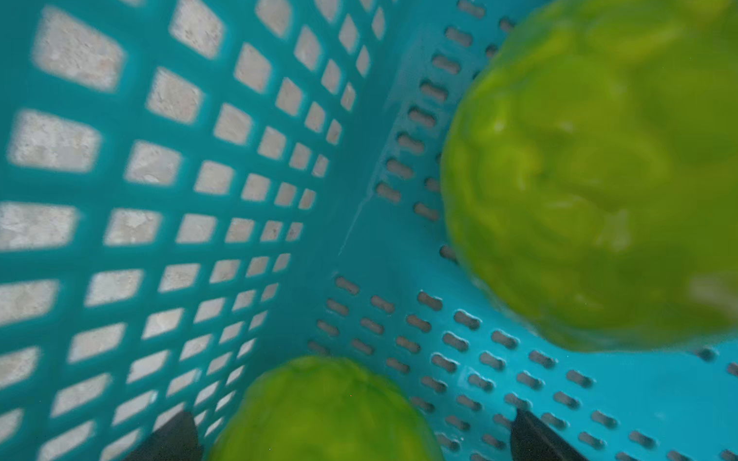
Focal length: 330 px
how far away is the spot at (x=518, y=446) from the spot at (x=422, y=258)
I need it in mm. Tell me briefly. Answer: Around 59 millimeters.
In this photo, does the spot at (x=422, y=258) lie less than 69 millimeters from the point the shot was taken from? (yes/no) Answer: no
which one is more distant the spot at (x=660, y=420) or the spot at (x=518, y=446)
Tell me briefly. Answer: The spot at (x=660, y=420) is farther.
